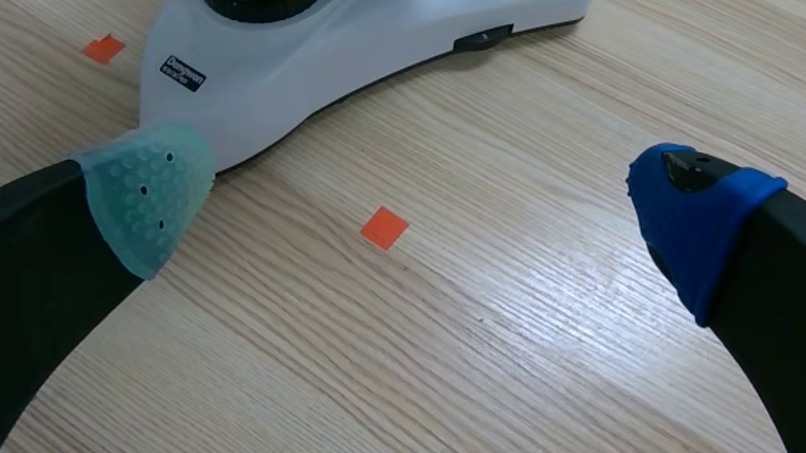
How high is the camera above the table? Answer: 28.8 centimeters
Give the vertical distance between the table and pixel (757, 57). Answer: 0.0 centimeters
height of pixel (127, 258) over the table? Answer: 19.1 centimeters
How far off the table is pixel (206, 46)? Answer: 6.5 centimeters
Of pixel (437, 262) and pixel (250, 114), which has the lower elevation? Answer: Pixel (437, 262)
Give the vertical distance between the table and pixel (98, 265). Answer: 19.5 centimeters
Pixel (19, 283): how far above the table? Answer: 20.6 centimeters
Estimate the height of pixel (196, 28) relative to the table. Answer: 6.7 centimeters
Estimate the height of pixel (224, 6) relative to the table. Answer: 8.1 centimeters
